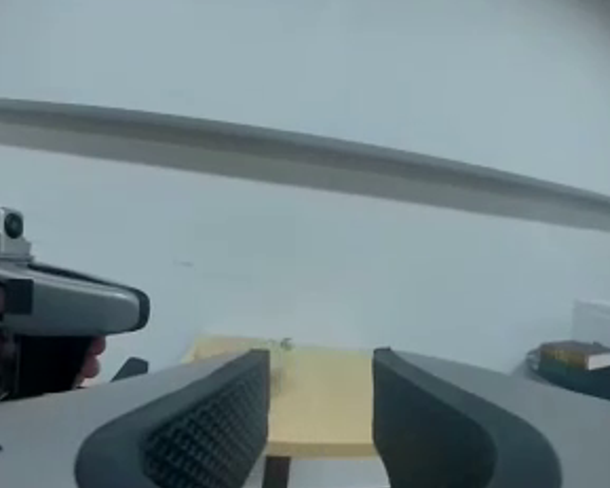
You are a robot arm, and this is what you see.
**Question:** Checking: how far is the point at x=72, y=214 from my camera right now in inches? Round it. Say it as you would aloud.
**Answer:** forty-two inches

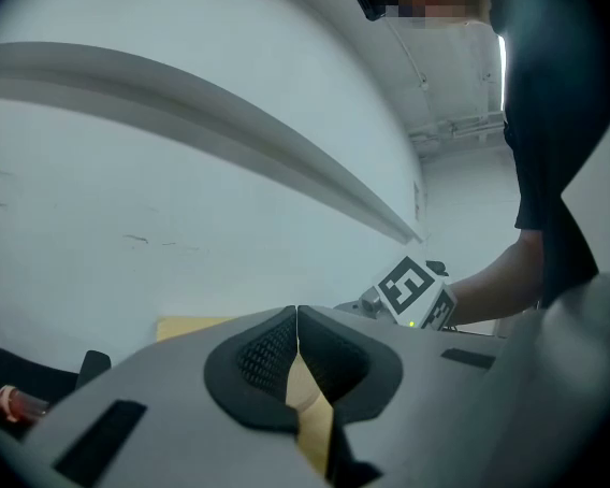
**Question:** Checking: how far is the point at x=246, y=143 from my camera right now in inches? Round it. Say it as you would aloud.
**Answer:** twenty-two inches

